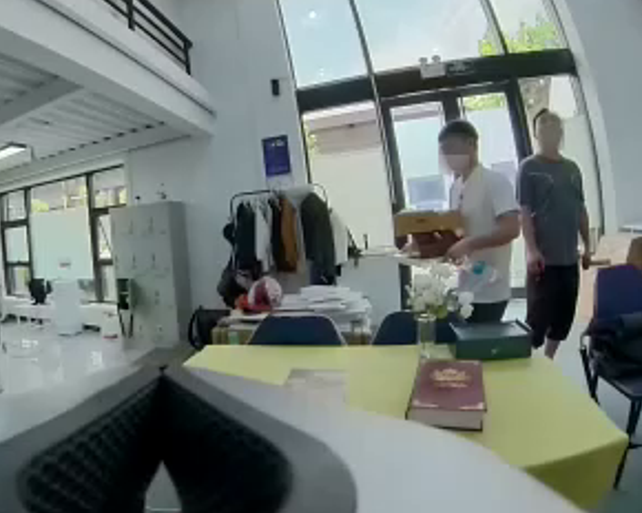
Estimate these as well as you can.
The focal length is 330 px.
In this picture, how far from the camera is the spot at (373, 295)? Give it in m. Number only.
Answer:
3.64
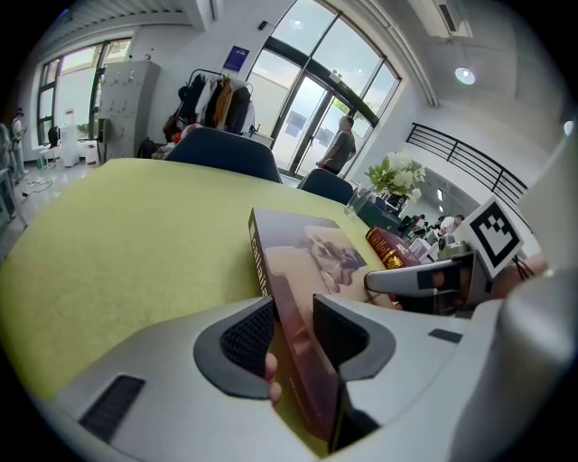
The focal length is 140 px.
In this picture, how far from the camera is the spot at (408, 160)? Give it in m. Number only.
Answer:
0.34
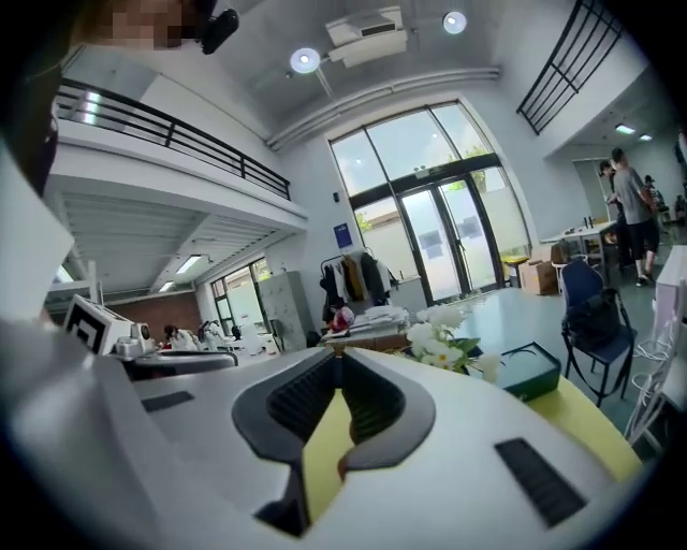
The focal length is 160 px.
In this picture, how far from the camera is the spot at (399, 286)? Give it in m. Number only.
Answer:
2.67
